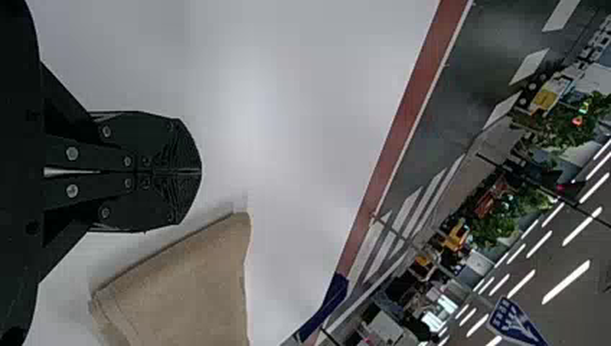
* **farther object (the spot at (433, 69) | the spot at (170, 260)):** the spot at (433, 69)
* **depth of the spot at (88, 92):** 0.20 m
* **closer one (the spot at (453, 143), the spot at (552, 49)):** the spot at (453, 143)
